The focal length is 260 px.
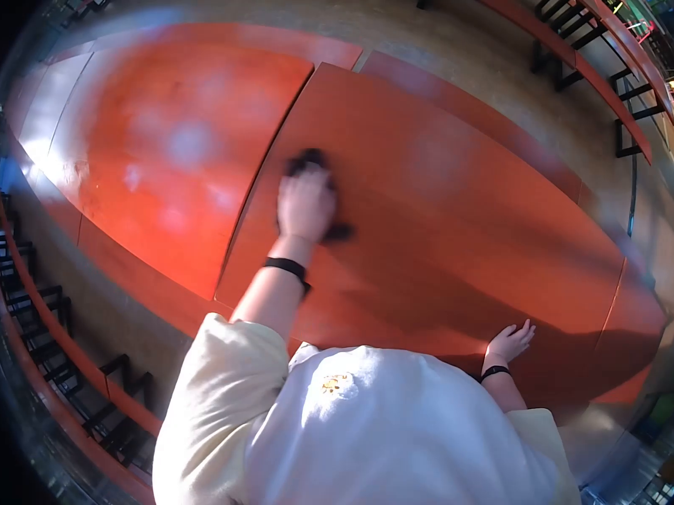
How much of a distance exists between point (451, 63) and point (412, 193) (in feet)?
4.432

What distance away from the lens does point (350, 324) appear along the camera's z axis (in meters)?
0.556

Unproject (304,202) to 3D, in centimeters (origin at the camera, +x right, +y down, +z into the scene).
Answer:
(-5.9, -9.1, 46.7)

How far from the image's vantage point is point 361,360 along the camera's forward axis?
266 mm

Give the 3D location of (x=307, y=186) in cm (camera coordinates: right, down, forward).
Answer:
(-5.5, -12.2, 47.2)

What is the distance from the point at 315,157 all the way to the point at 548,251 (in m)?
0.591

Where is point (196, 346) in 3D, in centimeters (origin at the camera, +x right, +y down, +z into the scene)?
(-16.3, 10.8, 25.4)

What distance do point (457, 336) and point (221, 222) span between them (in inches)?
27.39

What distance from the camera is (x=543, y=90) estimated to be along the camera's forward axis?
1.073m

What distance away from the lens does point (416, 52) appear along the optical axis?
117.0cm

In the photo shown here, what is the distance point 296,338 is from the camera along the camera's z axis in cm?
58.3

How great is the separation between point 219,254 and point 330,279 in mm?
302

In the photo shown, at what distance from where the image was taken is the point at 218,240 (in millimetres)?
656

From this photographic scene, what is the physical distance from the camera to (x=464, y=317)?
1.695 ft

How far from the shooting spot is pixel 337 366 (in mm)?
260

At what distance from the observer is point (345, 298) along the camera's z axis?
0.550 meters
